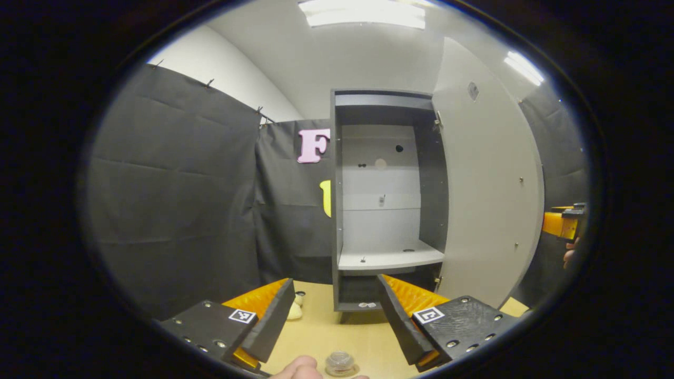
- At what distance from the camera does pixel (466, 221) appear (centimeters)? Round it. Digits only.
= 38
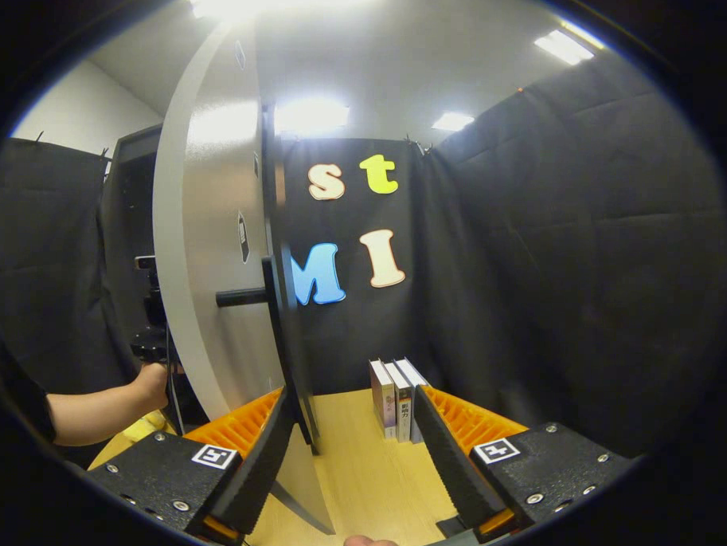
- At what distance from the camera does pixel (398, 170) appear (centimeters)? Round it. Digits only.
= 133
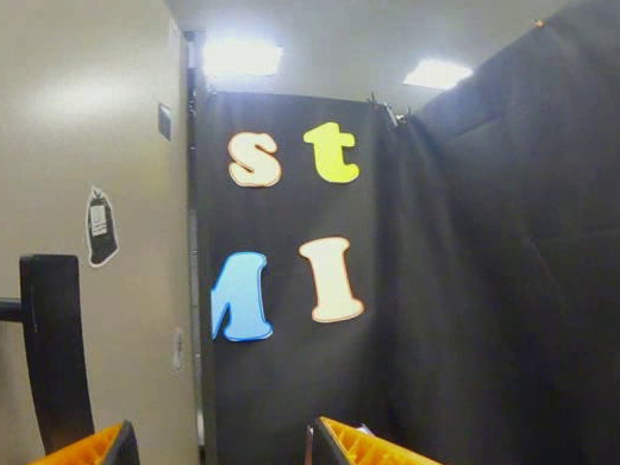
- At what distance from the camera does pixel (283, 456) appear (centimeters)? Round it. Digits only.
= 87
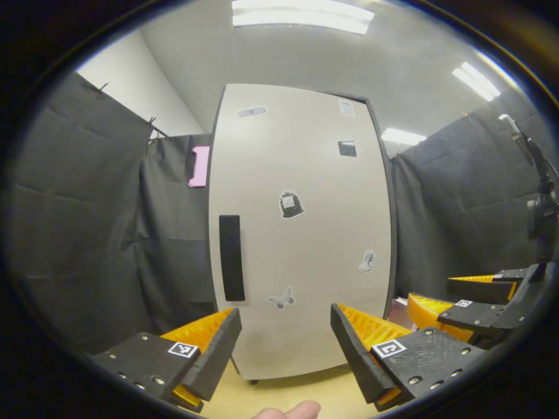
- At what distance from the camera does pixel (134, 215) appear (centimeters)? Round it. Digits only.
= 82
